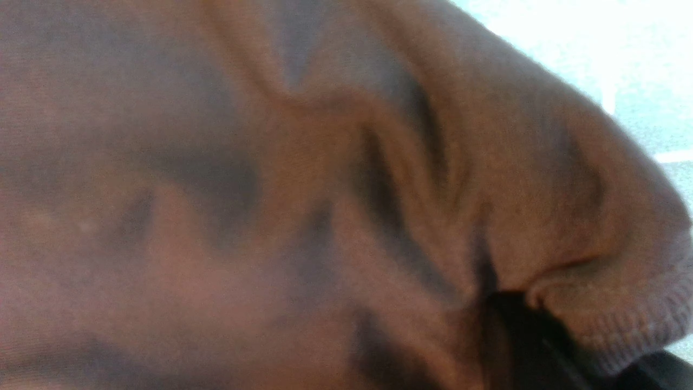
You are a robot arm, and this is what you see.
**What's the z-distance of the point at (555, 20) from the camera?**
Roughly 0.124 meters.

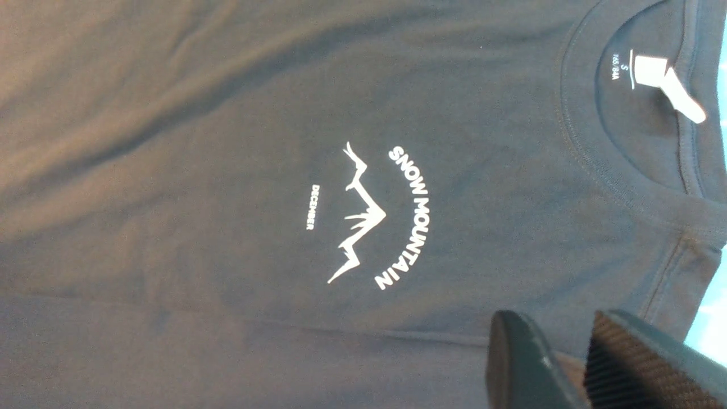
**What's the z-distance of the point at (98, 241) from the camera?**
Roughly 0.318 meters.

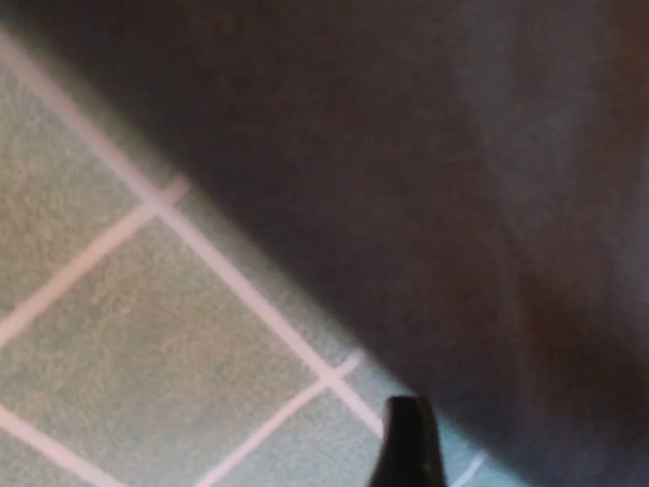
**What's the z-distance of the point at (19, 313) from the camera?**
Roughly 0.103 meters.

